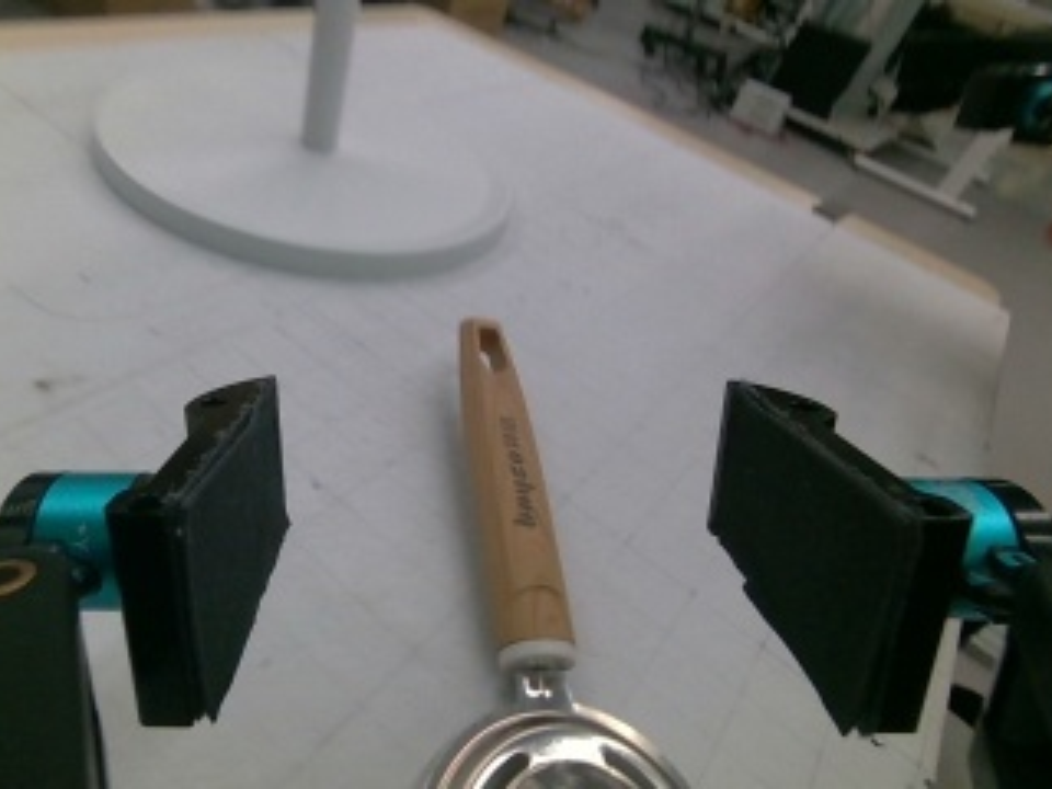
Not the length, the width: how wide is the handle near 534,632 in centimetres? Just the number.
1.9
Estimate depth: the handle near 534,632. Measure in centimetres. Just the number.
17.6
